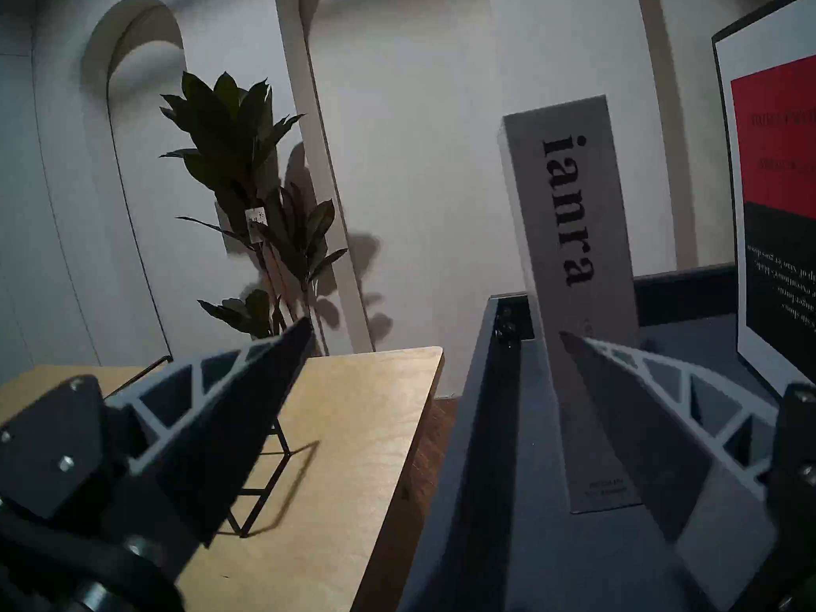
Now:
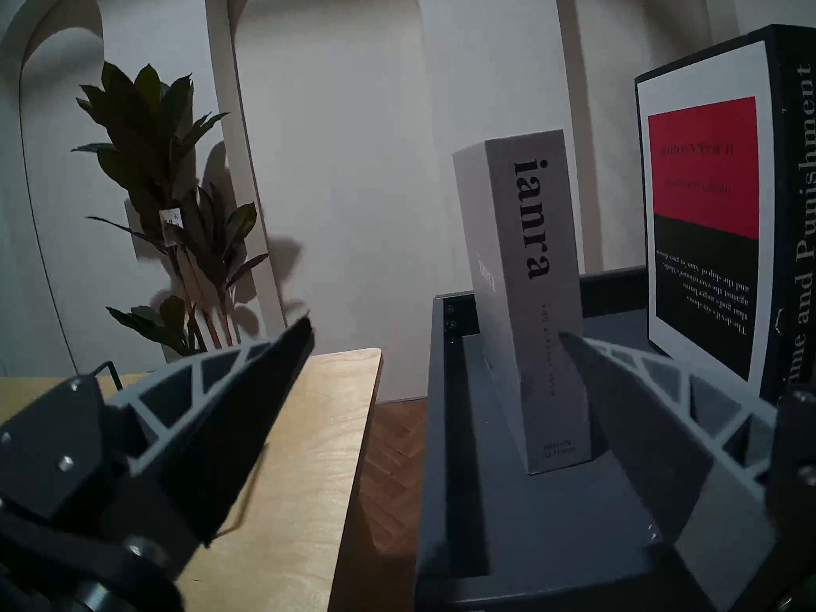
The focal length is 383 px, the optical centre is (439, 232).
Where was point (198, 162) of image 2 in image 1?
[280, 163]
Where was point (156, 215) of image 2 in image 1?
[242, 214]
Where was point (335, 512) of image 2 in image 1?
[371, 522]
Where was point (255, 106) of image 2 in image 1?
[331, 107]
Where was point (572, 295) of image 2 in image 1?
[624, 302]
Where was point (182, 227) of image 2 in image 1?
[266, 225]
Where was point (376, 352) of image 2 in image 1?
[437, 351]
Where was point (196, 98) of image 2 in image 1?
[274, 101]
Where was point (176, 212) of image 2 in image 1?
[260, 211]
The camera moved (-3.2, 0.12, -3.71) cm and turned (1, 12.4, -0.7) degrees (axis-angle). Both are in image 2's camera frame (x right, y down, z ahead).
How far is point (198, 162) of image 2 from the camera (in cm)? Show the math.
In image 1: (280, 163)
Lens distortion: too large to triangulate
Depth by eye: about 137.3 cm
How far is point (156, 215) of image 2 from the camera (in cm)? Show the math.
In image 1: (242, 214)
Lens distortion: too large to triangulate
Depth by eye: about 119.9 cm
